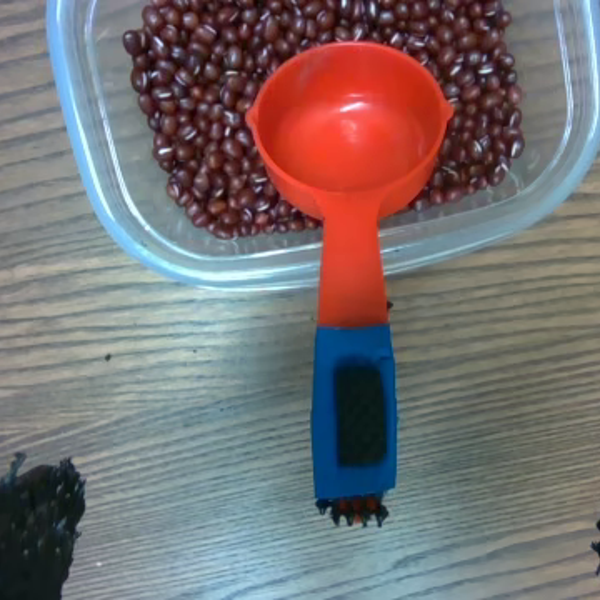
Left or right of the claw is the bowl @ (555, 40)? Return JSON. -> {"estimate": "right"}
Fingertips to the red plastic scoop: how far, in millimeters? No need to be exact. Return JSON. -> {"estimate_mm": 152}
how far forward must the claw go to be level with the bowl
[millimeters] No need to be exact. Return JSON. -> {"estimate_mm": 117}
